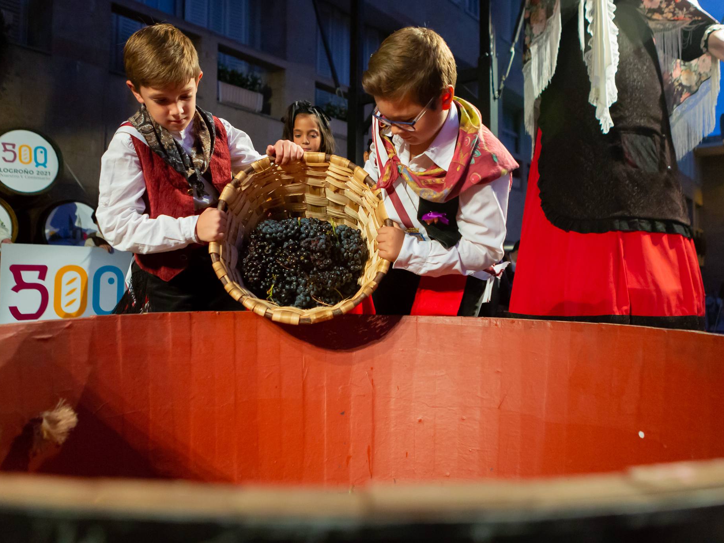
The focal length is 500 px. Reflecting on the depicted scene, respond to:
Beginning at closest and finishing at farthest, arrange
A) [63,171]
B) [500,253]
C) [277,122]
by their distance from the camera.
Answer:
[500,253], [63,171], [277,122]

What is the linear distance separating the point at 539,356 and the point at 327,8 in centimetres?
693

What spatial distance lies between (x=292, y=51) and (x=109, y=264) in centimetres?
447

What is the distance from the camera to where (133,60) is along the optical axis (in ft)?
3.42

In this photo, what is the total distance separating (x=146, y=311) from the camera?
114 centimetres

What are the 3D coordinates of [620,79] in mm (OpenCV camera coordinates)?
(603, -447, 1161)

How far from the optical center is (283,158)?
0.95 metres

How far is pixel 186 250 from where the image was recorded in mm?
1102

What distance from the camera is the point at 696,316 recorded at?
3.55 feet

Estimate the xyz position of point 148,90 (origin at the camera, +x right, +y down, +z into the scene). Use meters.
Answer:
(-0.44, -0.37, 1.04)

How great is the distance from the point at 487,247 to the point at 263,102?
5.61 m

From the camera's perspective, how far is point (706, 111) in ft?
3.89

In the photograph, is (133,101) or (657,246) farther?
(133,101)

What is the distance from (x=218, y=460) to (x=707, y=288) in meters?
10.4

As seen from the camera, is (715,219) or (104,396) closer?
(104,396)

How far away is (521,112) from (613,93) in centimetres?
992

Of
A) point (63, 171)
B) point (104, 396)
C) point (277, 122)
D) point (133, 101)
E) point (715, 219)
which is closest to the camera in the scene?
point (104, 396)

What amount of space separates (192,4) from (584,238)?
220 inches

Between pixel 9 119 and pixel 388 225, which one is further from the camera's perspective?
pixel 9 119

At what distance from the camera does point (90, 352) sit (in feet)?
2.49

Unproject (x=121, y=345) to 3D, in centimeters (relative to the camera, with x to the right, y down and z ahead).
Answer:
(-37, 11, 79)

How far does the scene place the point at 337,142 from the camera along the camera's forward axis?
680 centimetres

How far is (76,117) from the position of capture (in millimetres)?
4269
